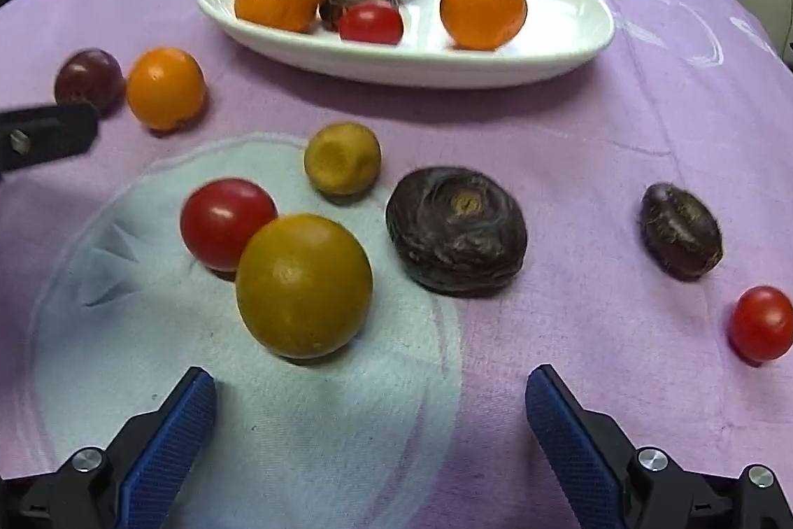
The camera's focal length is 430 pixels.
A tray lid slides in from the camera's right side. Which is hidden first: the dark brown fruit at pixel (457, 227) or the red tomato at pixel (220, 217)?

the dark brown fruit

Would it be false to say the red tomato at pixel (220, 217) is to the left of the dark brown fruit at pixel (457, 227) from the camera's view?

no

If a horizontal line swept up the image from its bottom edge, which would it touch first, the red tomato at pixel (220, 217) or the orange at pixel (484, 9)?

the red tomato

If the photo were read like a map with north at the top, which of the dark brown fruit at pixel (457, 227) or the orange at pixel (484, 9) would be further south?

the dark brown fruit

